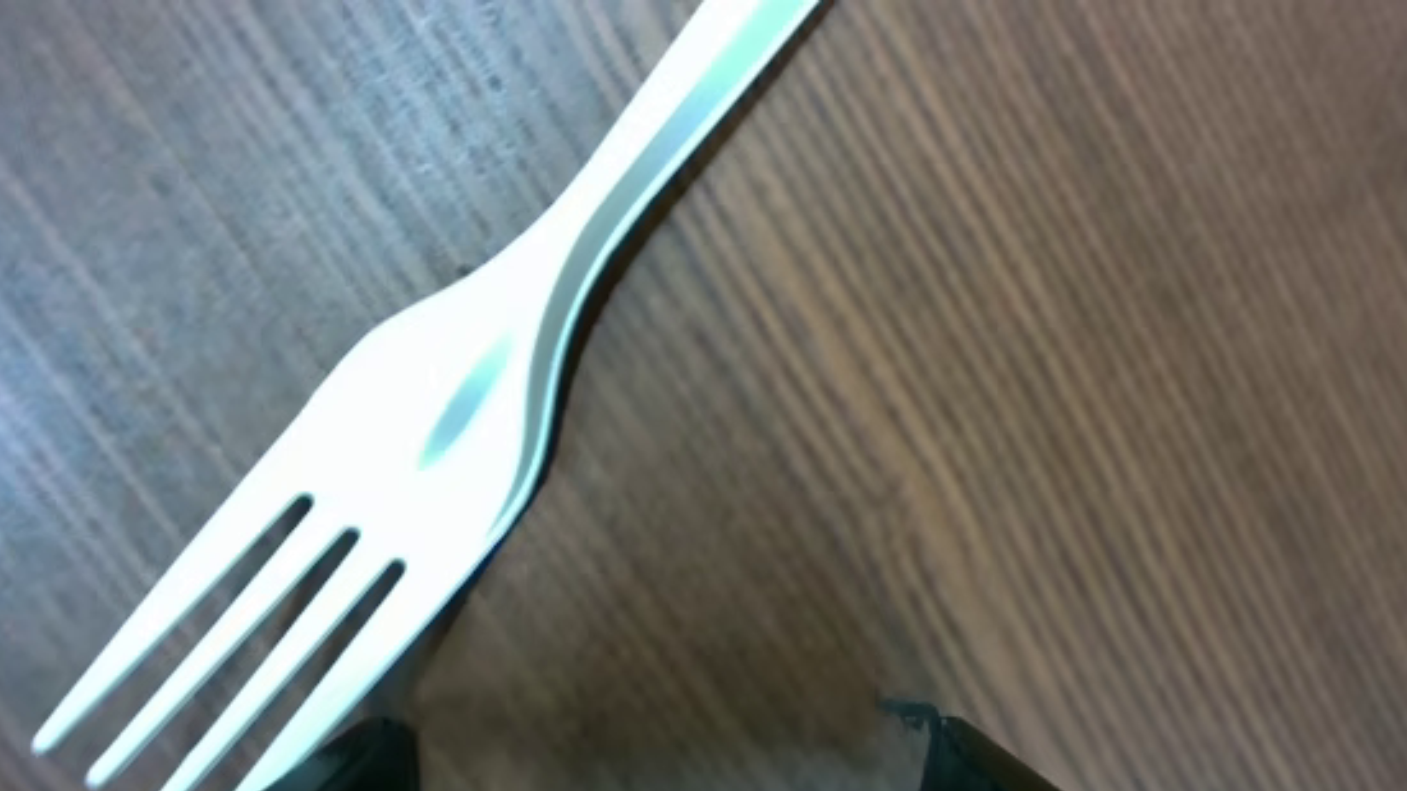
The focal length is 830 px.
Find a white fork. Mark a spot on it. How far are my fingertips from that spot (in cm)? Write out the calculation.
Where the fingertips would meet: pixel (663, 756), depth ≈ 9.5 cm
White fork: pixel (410, 474), depth ≈ 9.7 cm
Ahead = object depth - fingertip depth = 9.7 - 9.5 = 0.2 cm
Right of the fingertips ≈ -3.0 cm
Down from the fingertips ≈ -3.2 cm
Straight-line distance = sqrt(ahead^2 + right^2 + down^2) = sqrt(0.2^2 + (-3.0)^2 + (-3.2)^2) = 4.4 cm
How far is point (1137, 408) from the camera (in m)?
0.109
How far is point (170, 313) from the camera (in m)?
0.094
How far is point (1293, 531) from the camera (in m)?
0.112
